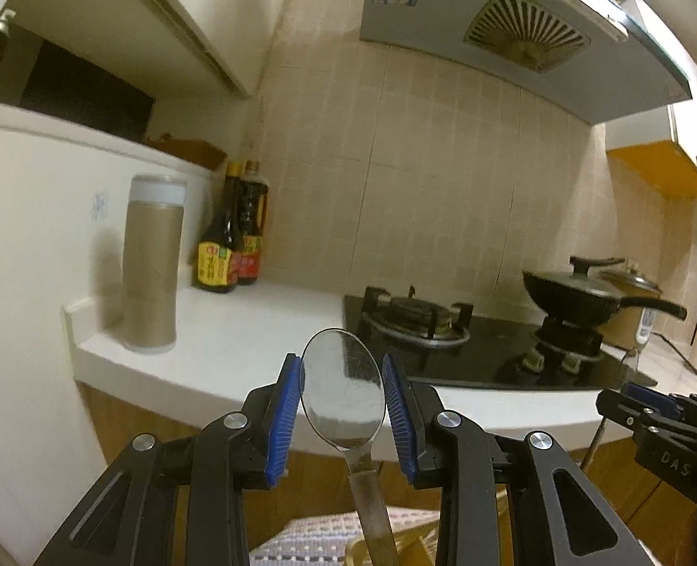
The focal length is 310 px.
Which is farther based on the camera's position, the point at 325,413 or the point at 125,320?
the point at 125,320

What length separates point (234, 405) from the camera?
271mm

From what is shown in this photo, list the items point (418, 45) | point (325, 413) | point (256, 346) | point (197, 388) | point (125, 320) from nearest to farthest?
1. point (325, 413)
2. point (197, 388)
3. point (125, 320)
4. point (256, 346)
5. point (418, 45)

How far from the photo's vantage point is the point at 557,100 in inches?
29.11

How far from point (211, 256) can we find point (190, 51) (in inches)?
17.63

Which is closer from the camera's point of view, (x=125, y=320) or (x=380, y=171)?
(x=125, y=320)

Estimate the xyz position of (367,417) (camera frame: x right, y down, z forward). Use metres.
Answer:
(0.008, 0.056, 0.122)

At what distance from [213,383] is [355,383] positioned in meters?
0.222

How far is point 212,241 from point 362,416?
547mm

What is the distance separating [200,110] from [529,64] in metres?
0.943

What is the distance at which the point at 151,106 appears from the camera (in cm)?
70.3

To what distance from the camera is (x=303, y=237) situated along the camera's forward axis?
831 mm

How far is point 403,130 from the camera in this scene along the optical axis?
30.87 inches

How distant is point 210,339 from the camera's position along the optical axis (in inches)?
15.12

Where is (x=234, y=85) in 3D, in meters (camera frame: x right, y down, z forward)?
(-0.292, -0.513, 0.647)

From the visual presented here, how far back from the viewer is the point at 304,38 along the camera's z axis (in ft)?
2.357

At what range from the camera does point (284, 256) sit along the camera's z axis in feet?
2.749

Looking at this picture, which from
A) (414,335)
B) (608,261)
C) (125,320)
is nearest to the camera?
(125,320)

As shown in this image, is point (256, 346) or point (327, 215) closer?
point (256, 346)

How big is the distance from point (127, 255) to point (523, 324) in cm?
88.9

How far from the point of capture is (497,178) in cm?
81.5

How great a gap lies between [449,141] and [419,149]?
0.097 m

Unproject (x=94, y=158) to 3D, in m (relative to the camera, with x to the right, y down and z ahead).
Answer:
(-0.306, -0.152, 0.259)
